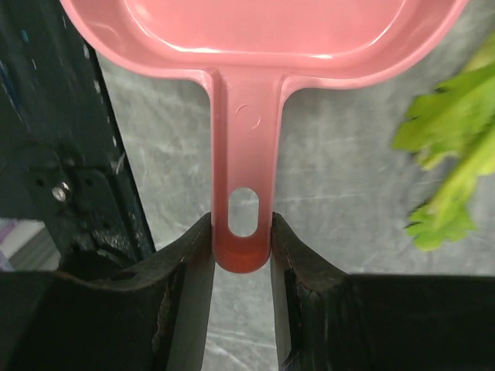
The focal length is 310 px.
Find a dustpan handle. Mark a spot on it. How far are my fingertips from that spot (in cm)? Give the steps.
Where the fingertips would meet: pixel (242, 221), depth ≈ 14.9 cm
Dustpan handle: pixel (244, 96), depth ≈ 11.2 cm
Ahead = object depth − fingertip depth = 11.2 − 14.9 = -3.7 cm
Right of the fingertips ≈ 0.2 cm
Down from the fingertips ≈ -5.1 cm
Total distance = √(ahead² + right² + down²) = √((-3.7)² + 0.2² + (-5.1)²) = 6.3 cm
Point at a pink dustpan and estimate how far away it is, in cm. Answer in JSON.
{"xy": [251, 52], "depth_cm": 13.2}
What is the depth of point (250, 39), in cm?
13.0
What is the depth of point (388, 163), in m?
0.20
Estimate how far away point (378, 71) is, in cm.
10.3
